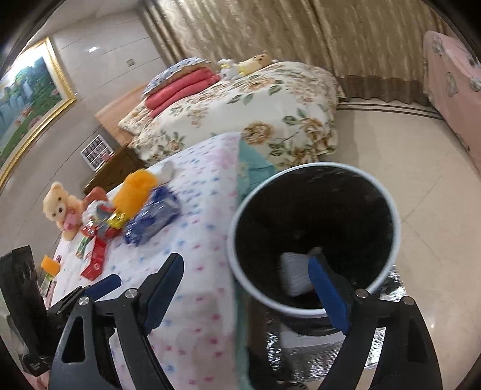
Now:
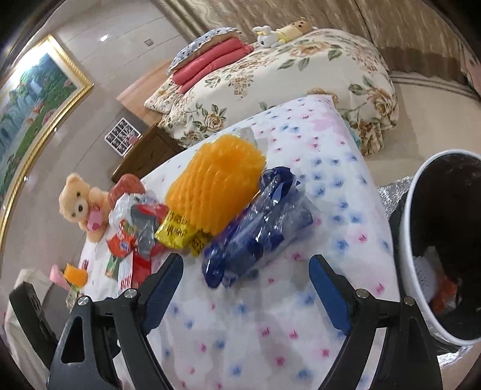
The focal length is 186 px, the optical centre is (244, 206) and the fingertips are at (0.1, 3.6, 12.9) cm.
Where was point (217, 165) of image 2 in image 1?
[132, 186]
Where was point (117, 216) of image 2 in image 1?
[88, 215]
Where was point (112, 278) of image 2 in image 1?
[80, 256]
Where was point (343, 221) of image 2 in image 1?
[192, 213]
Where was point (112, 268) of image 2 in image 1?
[81, 250]
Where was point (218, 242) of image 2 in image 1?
[131, 222]
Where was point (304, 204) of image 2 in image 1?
[171, 204]
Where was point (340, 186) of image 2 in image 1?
[198, 196]
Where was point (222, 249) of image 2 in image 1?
[131, 224]
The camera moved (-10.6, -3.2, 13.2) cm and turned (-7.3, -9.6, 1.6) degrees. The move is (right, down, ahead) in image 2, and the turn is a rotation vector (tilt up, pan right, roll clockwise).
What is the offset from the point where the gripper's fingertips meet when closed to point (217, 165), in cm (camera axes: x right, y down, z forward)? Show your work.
Match in image 1: (132, 186)
Lens distortion: too large to triangulate
Estimated depth ≈ 12.2 cm
Right of the camera = (x - centre x) × depth / focal length = (217 - 244) × 12.2 / 186 = -1.8 cm
Down from the camera = (y - centre y) × depth / focal length = (165 - 206) × 12.2 / 186 = -2.7 cm
From the fingertips = (right, down, depth) - fingertips = (-1.8, -2.7, 12.2) - (0.1, 3.6, 12.9) = (-1.9, -6.3, -0.7) cm
Between the fingers? no
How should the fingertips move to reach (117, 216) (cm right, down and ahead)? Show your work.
Match in image 1: (88, 215)
Lens distortion: too large to triangulate
Estimated depth ≈ 27.0 cm
Right of the camera ≈ -22.2 cm
Down from the camera ≈ 1.8 cm
From the fingertips = (right, down, depth) - fingertips = (-22.2, 1.8, 27.0) - (0.1, 3.6, 12.9) = (-22.3, -1.8, 14.1) cm
Between the fingers? no
